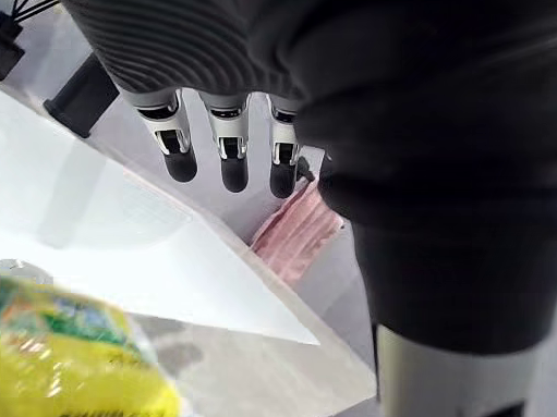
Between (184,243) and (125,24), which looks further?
(184,243)

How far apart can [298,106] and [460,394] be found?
3.23 inches

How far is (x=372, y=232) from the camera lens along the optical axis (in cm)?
5.6

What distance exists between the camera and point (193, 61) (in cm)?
8.0

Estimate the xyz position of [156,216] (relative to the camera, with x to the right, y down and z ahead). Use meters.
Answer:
(-0.172, 0.011, 0.457)

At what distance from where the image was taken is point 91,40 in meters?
0.080

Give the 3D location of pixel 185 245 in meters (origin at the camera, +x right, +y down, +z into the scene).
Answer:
(-0.137, 0.055, 0.478)

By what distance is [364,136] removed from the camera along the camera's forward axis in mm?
52

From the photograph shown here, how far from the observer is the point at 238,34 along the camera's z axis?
6.9 cm

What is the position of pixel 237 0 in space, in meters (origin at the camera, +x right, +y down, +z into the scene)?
(-0.007, -0.036, 0.057)

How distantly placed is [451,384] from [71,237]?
39.6 cm

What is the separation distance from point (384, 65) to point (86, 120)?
1.462 ft

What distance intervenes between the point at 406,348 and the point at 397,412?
14mm

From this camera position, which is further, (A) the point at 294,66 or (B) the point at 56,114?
(B) the point at 56,114

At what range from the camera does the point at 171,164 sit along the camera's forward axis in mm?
167

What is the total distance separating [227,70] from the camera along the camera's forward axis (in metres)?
0.082

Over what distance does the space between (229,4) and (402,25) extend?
0.108 feet

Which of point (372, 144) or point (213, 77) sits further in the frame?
point (213, 77)

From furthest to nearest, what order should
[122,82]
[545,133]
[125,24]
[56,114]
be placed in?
[56,114] > [122,82] > [125,24] > [545,133]

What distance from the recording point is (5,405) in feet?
0.234

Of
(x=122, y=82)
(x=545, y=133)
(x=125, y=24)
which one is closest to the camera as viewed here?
(x=545, y=133)

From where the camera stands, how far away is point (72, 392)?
0.084 metres

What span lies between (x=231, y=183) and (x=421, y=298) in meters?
0.147
